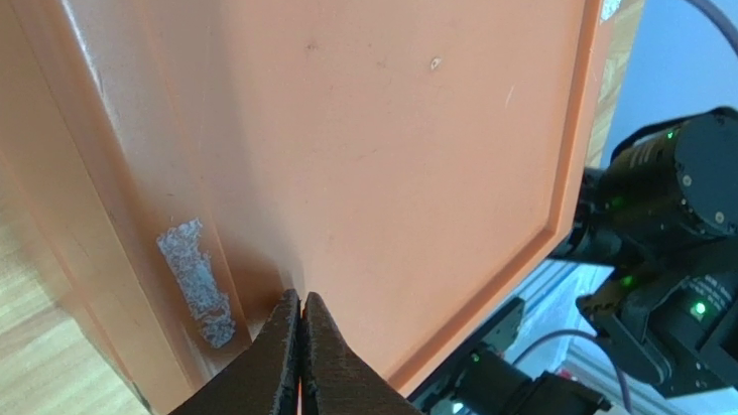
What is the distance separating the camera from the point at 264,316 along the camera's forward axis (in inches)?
5.50

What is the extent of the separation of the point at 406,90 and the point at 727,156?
0.756ft

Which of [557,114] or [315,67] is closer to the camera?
[315,67]

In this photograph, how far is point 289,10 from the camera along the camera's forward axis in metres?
0.112

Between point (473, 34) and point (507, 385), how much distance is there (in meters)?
0.542

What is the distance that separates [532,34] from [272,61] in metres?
0.092

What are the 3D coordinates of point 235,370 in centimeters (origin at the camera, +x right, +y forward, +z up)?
(-2.0, 9.7, -2.5)

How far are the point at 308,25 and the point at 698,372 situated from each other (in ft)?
1.113

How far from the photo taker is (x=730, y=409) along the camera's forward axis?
0.375 metres

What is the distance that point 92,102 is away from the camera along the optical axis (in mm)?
87

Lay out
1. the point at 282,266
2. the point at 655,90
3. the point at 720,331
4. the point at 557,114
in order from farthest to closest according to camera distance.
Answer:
the point at 655,90, the point at 720,331, the point at 557,114, the point at 282,266

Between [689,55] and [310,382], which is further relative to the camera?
[689,55]

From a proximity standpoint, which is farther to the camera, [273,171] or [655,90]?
[655,90]

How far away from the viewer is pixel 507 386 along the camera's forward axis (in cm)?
64.5

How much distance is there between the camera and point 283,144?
125 mm

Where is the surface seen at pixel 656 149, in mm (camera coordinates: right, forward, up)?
(135, 323, 27)

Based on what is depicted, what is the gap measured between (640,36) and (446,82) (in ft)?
2.001

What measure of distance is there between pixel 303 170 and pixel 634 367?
315 mm

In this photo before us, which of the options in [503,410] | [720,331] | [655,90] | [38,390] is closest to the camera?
[38,390]

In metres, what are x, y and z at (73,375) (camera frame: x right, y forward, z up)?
(-0.142, 0.299, -0.081)

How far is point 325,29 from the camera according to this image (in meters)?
0.121

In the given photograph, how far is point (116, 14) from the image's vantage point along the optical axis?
0.084m

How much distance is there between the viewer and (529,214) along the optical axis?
0.775 feet
